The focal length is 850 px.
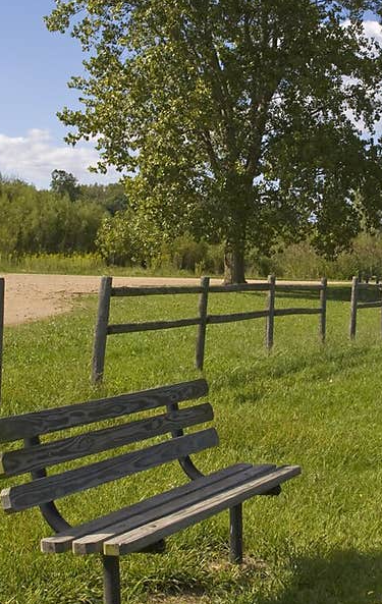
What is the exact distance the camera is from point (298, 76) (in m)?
25.9

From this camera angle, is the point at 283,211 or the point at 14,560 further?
the point at 283,211

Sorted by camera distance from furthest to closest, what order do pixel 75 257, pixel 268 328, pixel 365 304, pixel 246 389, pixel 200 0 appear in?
pixel 75 257, pixel 200 0, pixel 365 304, pixel 268 328, pixel 246 389

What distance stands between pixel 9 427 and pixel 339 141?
23.6m

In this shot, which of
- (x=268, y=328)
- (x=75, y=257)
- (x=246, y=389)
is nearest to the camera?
(x=246, y=389)

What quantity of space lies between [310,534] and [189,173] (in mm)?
22138

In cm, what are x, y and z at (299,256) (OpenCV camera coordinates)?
(499, -212, 3832)

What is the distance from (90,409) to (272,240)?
23916mm

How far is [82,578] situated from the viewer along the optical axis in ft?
15.1

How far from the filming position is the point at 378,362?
13605 mm

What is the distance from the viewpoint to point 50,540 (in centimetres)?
371

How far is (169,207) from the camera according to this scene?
2652cm

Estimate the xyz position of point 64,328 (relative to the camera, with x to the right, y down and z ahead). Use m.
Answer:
(-2.26, 0.46, 15.43)

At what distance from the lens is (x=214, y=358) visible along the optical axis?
40.7 ft

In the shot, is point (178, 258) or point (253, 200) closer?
point (253, 200)

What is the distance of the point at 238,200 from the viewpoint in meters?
26.1

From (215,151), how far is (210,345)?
15.4 m

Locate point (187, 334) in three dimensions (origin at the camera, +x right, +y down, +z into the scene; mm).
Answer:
(-47, 614, 16397)

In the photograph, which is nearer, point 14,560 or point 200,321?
point 14,560

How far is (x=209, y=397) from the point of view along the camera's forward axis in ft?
32.0

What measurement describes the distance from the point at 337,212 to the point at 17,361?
56.7ft

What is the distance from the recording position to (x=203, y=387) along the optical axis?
5627mm

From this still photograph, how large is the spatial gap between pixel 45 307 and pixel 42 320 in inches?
136
